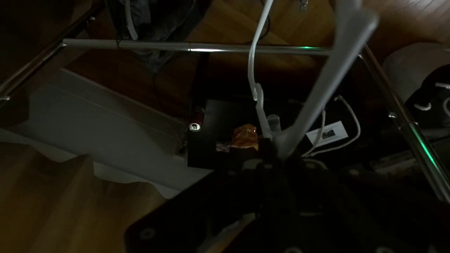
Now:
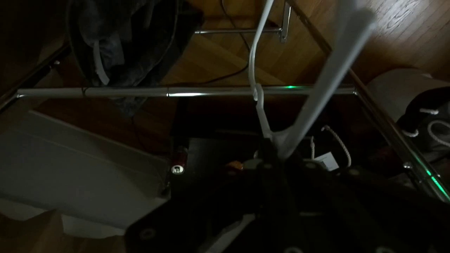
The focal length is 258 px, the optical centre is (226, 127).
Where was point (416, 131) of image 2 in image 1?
[429, 105]
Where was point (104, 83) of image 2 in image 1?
[134, 38]
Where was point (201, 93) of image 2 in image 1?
[220, 49]
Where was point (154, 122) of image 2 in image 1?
[174, 86]
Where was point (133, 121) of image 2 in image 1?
[154, 83]
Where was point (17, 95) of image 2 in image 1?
[63, 44]
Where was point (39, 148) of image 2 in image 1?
[70, 102]
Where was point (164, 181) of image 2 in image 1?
[182, 141]
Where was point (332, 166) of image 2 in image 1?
[341, 135]
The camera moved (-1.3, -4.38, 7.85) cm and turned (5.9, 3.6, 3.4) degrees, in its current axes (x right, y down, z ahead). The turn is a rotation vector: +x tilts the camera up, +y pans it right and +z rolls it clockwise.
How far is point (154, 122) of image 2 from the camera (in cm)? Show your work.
Match in image 1: (174, 86)
Lens distortion: small
With the camera's turn undone = (174, 86) rotated by (-5.9, -3.6, -3.4) degrees = (156, 116)
Disparity in y = 116 − 122 = -6 px, too small to triangulate
Depth ≈ 161.6 cm
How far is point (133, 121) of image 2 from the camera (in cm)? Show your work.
Match in image 1: (154, 83)
Lens distortion: small
With the camera's turn undone = (154, 83) rotated by (-5.9, -3.6, -3.4) degrees = (135, 114)
Disparity in y = 114 − 121 = -7 px, too small to triangulate
Depth ≈ 160.0 cm
